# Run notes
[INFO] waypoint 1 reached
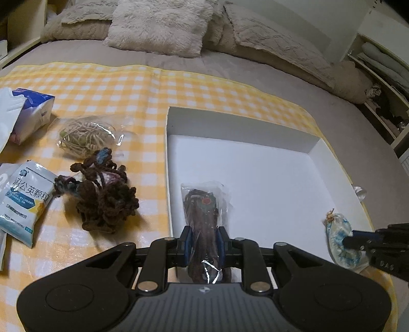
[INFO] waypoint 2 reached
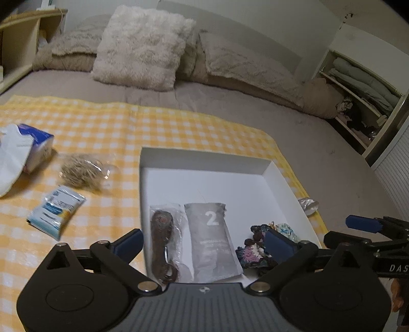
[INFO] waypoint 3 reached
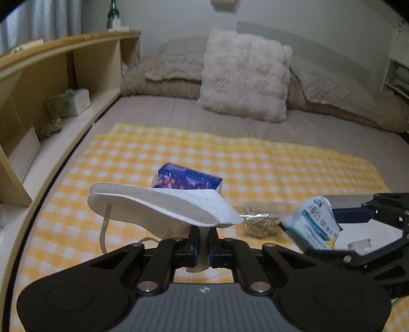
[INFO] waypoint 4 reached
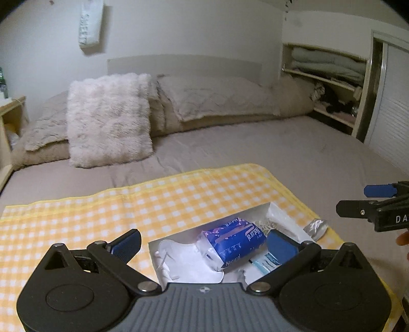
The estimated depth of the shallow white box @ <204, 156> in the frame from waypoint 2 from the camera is three hundred eighty-eight millimetres.
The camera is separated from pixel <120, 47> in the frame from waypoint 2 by five hundred six millimetres.
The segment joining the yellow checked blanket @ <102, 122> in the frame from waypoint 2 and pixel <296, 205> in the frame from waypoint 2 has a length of four hundred ninety-three millimetres.
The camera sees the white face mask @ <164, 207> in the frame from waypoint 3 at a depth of one hundred twenty millimetres.
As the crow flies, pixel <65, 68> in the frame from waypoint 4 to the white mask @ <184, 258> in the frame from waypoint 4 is one thousand one hundred twenty-seven millimetres.
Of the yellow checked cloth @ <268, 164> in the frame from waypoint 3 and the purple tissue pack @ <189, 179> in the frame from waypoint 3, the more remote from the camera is the yellow checked cloth.
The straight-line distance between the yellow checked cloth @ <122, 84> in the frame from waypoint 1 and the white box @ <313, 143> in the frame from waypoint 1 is four hundred twelve millimetres.
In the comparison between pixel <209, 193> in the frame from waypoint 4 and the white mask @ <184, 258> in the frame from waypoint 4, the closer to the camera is the white mask @ <184, 258> in the frame from waypoint 4.
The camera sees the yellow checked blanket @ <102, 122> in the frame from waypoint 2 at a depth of four hundred twelve millimetres.
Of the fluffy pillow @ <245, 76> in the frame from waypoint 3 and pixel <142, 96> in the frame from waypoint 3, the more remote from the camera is pixel <142, 96> in the frame from waypoint 3.
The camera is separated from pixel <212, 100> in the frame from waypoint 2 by seven hundred fifteen millimetres.
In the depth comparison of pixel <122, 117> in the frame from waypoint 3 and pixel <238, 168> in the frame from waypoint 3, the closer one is pixel <238, 168> in the frame from waypoint 3.
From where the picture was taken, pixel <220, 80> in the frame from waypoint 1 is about four hundred forty-eight millimetres away.
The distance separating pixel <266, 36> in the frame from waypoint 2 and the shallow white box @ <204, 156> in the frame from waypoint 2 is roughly one thousand one hundred ninety-one millimetres.
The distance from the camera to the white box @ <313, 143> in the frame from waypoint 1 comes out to three hundred forty-one millimetres.
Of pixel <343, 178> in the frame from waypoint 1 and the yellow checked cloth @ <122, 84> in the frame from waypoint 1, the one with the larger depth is the yellow checked cloth @ <122, 84> in the frame from waypoint 1.
